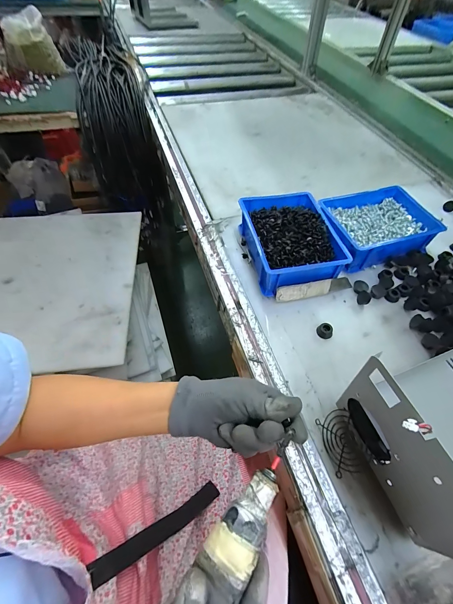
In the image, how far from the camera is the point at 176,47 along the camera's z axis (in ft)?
4.552

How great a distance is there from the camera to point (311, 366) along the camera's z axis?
0.396 m

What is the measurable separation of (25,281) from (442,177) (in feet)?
3.767

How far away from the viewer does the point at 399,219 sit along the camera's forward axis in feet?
1.768

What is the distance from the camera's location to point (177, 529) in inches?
13.95

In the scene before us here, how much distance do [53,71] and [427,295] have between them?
132.0 cm

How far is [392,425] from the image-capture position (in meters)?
0.306

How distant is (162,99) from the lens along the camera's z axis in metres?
0.998

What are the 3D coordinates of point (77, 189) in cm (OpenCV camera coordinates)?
(-56.7, -42.6, 112.9)

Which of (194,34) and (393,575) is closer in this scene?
(393,575)

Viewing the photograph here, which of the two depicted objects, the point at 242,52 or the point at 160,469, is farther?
the point at 242,52

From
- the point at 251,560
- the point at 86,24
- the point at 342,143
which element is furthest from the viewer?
the point at 86,24

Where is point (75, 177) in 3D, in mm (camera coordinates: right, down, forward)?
(-583, -480, 1149)

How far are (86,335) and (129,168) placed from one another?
726mm

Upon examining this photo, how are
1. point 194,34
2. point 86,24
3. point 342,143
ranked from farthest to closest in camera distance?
point 86,24, point 194,34, point 342,143

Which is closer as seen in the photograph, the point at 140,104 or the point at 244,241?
the point at 244,241

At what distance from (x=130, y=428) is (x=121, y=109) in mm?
1007

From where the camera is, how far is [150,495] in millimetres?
390

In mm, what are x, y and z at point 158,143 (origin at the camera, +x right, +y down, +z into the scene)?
(-182, -430, 796)

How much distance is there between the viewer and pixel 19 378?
0.297 metres

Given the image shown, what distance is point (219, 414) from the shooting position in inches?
11.20

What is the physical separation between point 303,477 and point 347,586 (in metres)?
0.097

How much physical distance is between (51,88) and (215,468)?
48.00 inches
